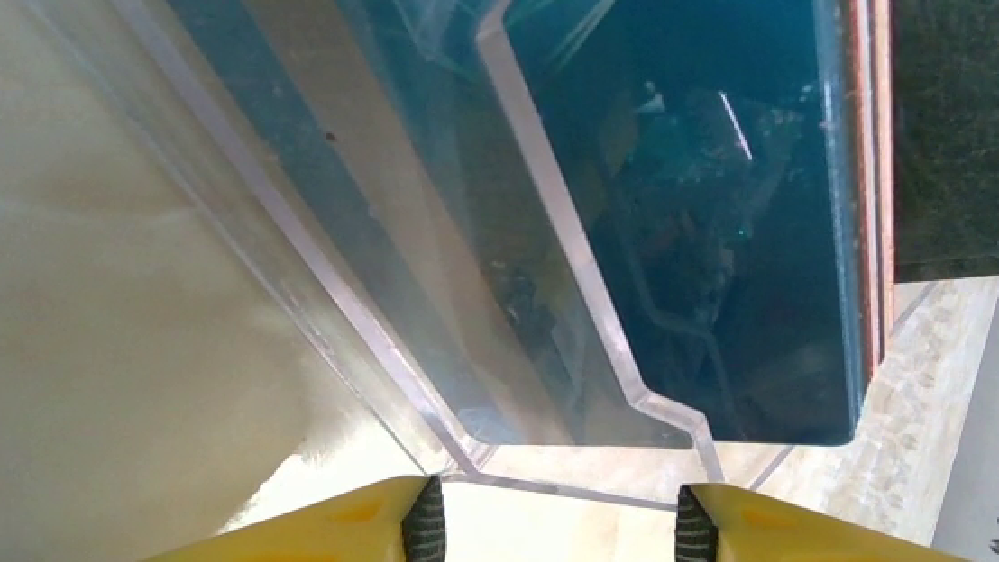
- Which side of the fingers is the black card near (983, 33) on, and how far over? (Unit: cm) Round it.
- right: 4 cm
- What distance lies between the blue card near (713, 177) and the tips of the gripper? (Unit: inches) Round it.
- about 2 in
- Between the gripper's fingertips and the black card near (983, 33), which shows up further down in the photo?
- the gripper's fingertips
